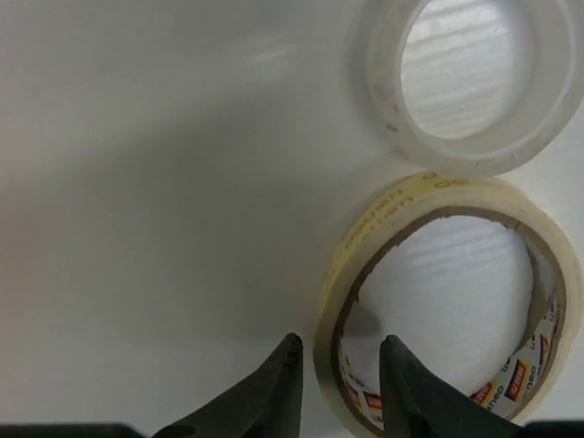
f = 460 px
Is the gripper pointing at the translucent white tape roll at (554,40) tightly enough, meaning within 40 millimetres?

nope

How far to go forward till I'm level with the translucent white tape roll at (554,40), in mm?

37 millimetres

